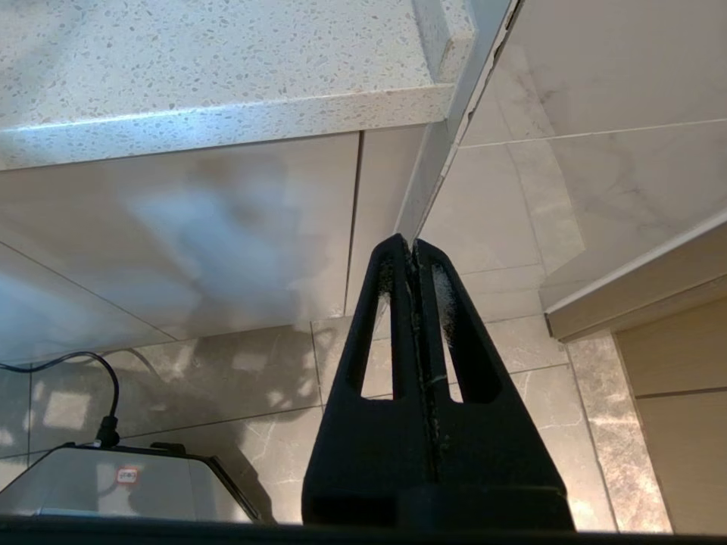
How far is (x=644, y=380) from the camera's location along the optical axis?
1.16m

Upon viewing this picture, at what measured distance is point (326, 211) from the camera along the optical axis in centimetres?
52.2

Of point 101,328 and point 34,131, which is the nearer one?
point 34,131

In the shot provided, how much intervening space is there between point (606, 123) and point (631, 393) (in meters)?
1.06

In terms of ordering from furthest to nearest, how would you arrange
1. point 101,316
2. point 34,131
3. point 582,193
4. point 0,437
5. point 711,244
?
1. point 0,437
2. point 101,316
3. point 711,244
4. point 582,193
5. point 34,131

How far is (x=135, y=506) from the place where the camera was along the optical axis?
32.62 inches

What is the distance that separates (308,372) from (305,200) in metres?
0.73

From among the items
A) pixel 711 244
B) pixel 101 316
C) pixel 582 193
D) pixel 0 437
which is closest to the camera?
pixel 582 193

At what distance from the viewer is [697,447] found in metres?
1.05

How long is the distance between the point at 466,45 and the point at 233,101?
0.459 feet

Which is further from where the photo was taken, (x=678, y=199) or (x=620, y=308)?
(x=620, y=308)

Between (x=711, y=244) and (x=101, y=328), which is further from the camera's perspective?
(x=101, y=328)

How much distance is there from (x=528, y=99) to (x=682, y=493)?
1206 mm

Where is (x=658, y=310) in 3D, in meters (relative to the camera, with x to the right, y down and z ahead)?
(0.544, 0.071, 0.894)

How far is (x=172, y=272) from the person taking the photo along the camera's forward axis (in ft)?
2.10

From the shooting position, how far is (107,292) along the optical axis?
26.61 inches

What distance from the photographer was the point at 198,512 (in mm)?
823

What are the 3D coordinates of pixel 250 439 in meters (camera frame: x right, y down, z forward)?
(-0.261, 0.383, 1.111)

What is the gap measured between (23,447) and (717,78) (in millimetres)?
1341

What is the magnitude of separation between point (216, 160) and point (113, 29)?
0.11m

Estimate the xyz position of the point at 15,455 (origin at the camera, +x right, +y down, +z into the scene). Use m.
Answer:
(-0.768, 0.404, 1.057)

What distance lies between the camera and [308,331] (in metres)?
1.15

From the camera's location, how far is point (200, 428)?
110.3cm
